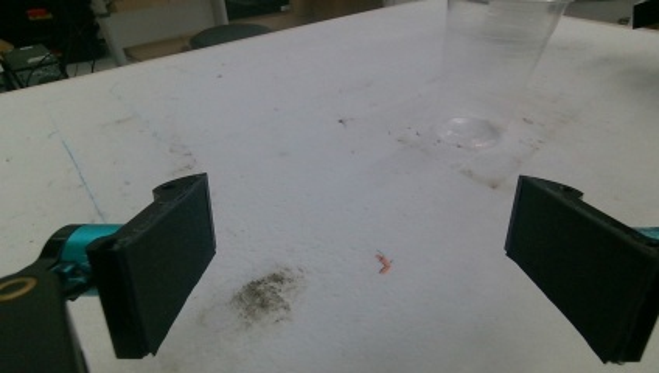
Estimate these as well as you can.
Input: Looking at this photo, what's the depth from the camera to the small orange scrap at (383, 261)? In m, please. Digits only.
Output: 0.157
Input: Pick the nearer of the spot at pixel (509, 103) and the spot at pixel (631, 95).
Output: spot at pixel (509, 103)
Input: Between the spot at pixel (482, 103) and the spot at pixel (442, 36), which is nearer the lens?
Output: spot at pixel (482, 103)
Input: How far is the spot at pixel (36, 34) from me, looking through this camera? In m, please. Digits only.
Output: 1.896
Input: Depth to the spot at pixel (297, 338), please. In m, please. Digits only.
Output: 0.128
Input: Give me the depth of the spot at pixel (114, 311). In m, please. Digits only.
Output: 0.064
